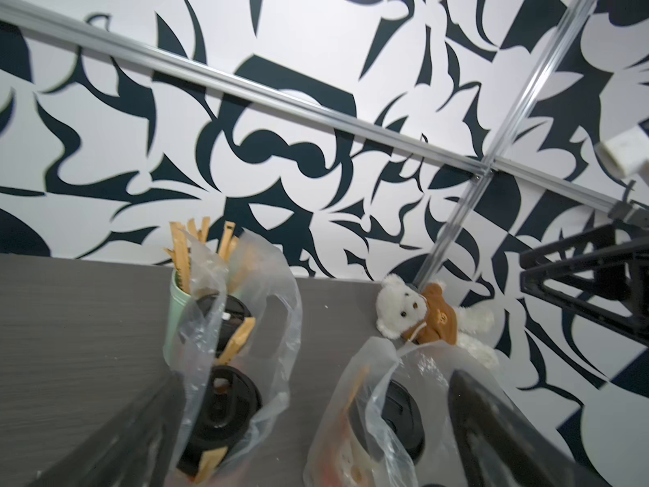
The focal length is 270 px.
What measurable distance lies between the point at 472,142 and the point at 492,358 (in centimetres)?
54.8

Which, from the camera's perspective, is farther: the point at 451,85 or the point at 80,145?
the point at 451,85

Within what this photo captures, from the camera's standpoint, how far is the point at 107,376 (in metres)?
0.393

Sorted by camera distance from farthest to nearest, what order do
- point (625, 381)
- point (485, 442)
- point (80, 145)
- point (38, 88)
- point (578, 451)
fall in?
point (578, 451), point (625, 381), point (80, 145), point (38, 88), point (485, 442)

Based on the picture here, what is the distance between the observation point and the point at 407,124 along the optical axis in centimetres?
70.0

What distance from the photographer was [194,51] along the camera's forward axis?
18.15 inches

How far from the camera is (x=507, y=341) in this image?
768 millimetres

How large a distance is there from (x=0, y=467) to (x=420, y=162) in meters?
0.921

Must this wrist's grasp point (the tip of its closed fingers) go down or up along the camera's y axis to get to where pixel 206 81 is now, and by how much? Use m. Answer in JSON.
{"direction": "up", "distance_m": 0.321}

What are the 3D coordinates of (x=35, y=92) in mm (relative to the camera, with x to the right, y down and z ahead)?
(-473, -231, 411)

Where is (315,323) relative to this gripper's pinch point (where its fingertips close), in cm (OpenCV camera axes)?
(-1.7, 13.1, 56.3)

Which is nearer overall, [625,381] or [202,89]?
[202,89]

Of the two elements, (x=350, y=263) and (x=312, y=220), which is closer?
(x=312, y=220)

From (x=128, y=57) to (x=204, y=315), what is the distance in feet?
1.436

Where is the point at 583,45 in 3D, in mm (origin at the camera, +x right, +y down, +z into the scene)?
(625, -449, 678)

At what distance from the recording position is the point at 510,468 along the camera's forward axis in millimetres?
68

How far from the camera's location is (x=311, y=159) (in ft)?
2.174

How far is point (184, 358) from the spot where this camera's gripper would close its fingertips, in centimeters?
18.1

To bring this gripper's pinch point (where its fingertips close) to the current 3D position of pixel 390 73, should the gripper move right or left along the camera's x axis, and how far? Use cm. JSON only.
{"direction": "right", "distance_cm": 15.4}

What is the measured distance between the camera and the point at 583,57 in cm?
67.7

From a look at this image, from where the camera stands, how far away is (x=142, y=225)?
1.906 feet

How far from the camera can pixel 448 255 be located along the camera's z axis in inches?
37.69

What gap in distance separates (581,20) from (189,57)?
91.2cm

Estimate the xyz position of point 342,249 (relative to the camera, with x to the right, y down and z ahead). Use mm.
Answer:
(55, 16, 844)

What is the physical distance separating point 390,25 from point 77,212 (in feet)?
2.415

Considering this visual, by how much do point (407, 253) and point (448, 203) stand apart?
7.83 inches

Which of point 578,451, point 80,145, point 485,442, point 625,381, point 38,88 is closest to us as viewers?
point 485,442
